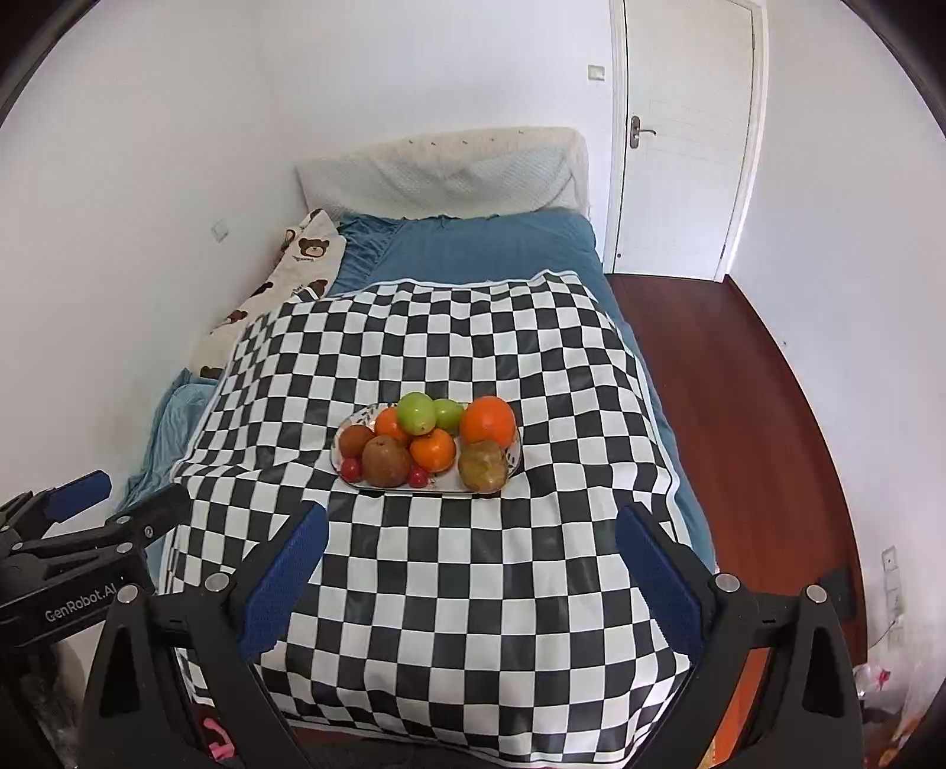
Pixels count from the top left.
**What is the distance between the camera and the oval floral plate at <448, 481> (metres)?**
0.492m.

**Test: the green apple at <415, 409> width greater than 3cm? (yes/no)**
yes

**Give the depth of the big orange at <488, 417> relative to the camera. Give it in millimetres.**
About 485mm from the camera.

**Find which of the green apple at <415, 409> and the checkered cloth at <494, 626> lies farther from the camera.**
Probably the green apple.

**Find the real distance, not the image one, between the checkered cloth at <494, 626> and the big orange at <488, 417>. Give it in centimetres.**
approx 26.7cm

